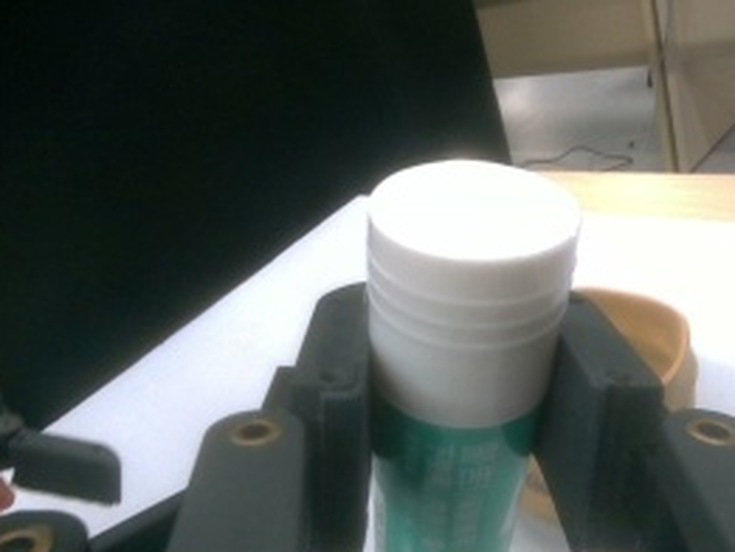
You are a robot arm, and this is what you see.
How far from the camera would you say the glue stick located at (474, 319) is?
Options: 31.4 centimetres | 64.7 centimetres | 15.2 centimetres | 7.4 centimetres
7.4 centimetres
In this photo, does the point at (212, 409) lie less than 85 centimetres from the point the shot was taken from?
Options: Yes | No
Yes
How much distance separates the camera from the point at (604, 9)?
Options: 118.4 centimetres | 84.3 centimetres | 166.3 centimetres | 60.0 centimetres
166.3 centimetres
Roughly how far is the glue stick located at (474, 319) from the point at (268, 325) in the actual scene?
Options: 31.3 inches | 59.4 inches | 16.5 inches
16.5 inches
